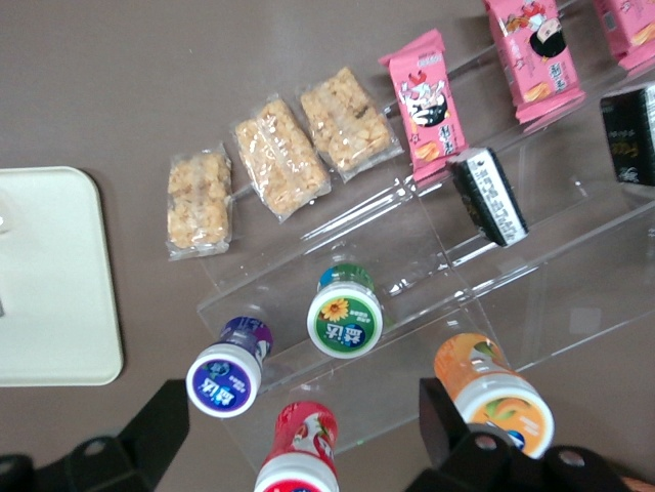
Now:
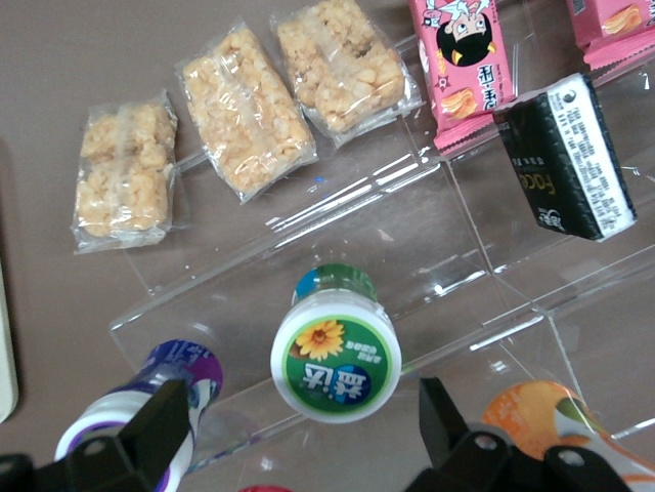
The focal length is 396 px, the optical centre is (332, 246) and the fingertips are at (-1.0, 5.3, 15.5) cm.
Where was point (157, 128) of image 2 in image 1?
[219, 171]
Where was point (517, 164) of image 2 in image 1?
[460, 197]
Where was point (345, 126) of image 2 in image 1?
[350, 168]
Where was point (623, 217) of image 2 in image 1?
[519, 232]
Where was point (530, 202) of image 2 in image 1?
[472, 220]
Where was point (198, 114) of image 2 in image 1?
[247, 160]
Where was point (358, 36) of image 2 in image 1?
[357, 103]
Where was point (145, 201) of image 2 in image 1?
[215, 223]
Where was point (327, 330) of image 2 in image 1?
[339, 304]
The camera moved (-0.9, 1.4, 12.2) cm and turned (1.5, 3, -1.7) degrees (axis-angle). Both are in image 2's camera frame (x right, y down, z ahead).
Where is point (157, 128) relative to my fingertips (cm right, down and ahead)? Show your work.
In image 1: (219, 171)
Lens distortion: small
Corrected for the turn = (219, 171) rotated by (-1.5, -3, 1.7) degrees = (199, 177)
Disparity in y = 177 - 128 = 49 px
Pixels from centre = 177 - 246 = -69 px
Depth = (focal length · move down - pixels from centre · move ahead) / disparity = (396 · 1.4 - (-69) · 12.2) / 49 = (554.4 - (-841.8)) / 49 = 1396.2 / 49 = 28.5 cm
Right of the camera ≈ -12.8 cm
Down from the camera ≈ -8.6 cm
Offset = (right, down, depth) - fingertips = (-12.8, -8.6, 28.5) - (-1.0, 5.3, 15.5) = (-11.8, -13.9, 13.0) cm
Between the fingers? no
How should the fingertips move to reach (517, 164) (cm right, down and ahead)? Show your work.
In image 1: (460, 197)
Lens distortion: small
Corrected for the turn = (460, 197) rotated by (-1.5, -3, 1.7) degrees = (438, 212)
Disparity in x = 438 - 517 = -79 px
Pixels from centre = 438 - 332 = 106 px
Depth = (focal length · move right - pixels from centre · move ahead) / disparity = (396 · (-0.9) - 106 · 12.2) / (-79) = (-356.4 - 1293.2) / (-79) = -1649.6 / (-79) = 20.9 cm
Right of the camera ≈ 9.9 cm
Down from the camera ≈ -4.4 cm
Offset = (right, down, depth) - fingertips = (9.9, -4.4, 20.9) - (-1.0, 5.3, 15.5) = (10.9, -9.7, 5.4) cm
Between the fingers? no
